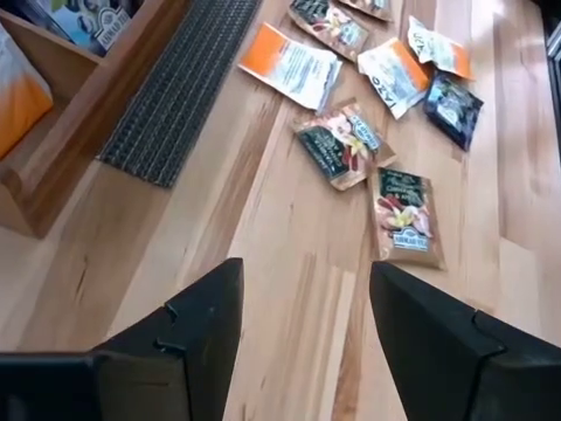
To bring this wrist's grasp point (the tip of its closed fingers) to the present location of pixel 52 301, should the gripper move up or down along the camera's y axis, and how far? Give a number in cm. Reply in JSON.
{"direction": "down", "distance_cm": 2.4}

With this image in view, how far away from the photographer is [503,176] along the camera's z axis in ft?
1.186

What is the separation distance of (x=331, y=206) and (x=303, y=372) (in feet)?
0.368

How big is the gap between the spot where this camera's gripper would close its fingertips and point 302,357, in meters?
0.130

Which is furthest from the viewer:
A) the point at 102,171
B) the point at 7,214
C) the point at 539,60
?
the point at 539,60

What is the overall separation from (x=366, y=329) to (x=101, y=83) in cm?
20.8

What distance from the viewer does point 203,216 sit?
0.231m

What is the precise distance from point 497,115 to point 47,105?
1.336ft

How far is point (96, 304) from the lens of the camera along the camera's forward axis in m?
0.191

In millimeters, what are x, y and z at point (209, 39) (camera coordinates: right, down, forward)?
(-53, -129, 285)

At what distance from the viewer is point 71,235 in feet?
0.651

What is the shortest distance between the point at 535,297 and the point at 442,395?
310 mm

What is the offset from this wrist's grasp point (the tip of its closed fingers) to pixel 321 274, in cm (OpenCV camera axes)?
(1.7, 2.1, 13.7)

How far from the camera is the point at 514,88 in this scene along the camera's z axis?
1.422 feet

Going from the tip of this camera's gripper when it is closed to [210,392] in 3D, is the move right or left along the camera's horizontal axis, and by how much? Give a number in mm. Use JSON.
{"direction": "left", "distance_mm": 24}

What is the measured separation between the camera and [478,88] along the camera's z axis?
1.322ft

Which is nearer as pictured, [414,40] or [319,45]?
[319,45]

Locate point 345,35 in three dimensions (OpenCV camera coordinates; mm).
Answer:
(59, -158, 342)

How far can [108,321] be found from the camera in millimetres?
190

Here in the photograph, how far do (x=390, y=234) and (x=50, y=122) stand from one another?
227 millimetres

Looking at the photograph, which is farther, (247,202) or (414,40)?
(414,40)

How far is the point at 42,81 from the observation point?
0.200 m

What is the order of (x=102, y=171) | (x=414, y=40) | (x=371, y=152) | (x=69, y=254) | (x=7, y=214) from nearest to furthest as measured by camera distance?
1. (x=7, y=214)
2. (x=69, y=254)
3. (x=102, y=171)
4. (x=371, y=152)
5. (x=414, y=40)

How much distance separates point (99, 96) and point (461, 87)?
34.3 centimetres

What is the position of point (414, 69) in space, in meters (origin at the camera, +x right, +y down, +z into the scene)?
(0.128, -0.134, 0.361)

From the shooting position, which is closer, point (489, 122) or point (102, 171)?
point (102, 171)

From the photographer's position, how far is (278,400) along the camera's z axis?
0.207 meters
